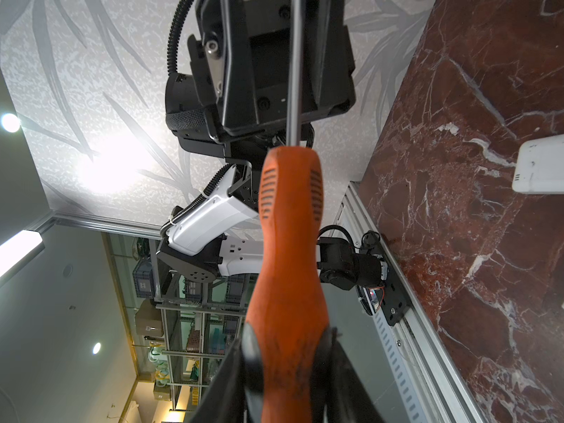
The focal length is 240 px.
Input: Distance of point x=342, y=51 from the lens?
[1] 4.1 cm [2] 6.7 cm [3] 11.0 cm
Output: 3
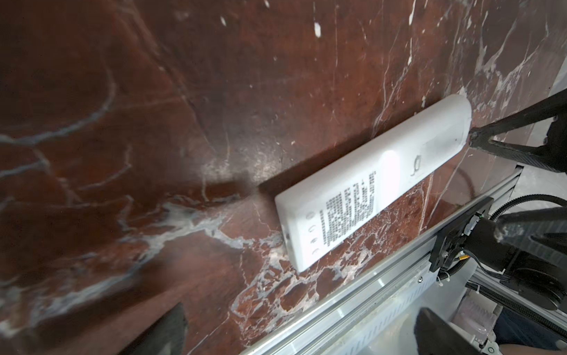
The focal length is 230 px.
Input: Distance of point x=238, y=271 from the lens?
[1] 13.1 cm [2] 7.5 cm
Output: 1
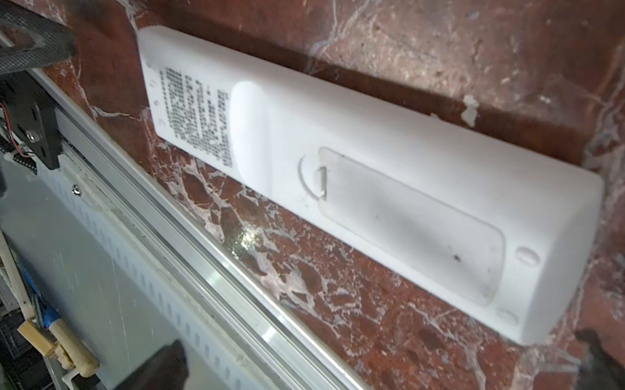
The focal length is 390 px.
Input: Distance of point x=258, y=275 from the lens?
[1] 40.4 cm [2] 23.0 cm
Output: 2
